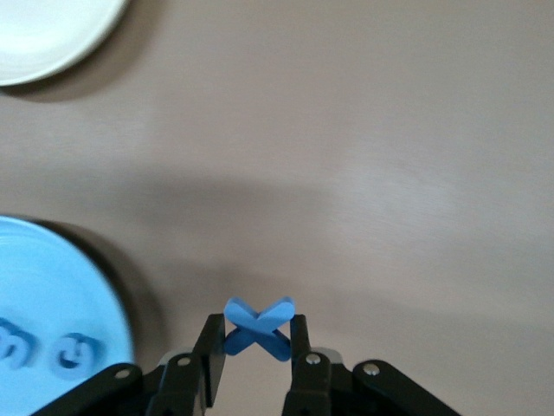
I'd like the distance from the camera to the blue X-shaped letter at <259, 329>. Report lengths in centimeters. A rough figure will do.

15 centimeters

Give me the direct distance from the blue X-shaped letter at <259, 329> to pixel <197, 47>. Report lengths in centimeters. A rough figure will do.

20 centimeters

From pixel <279, 16>, how far is pixel <99, 308> in centimeters? A rough figure will do.

24 centimeters

camera to pixel <99, 308> distance pls
Report lengths in centimeters. A rough figure will do.

23 centimeters

Is distance camera to pixel <197, 47> smaller than 60 centimeters?

yes

What depth does the camera see pixel <374, 313> at in centimeters? A rough figure will do.

24 centimeters

Is distance camera to pixel <52, 26> smaller than 10 centimeters?

no

